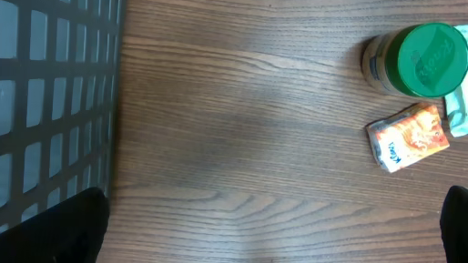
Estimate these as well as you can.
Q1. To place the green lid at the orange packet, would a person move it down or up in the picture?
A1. down

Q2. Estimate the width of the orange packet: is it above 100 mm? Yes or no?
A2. no

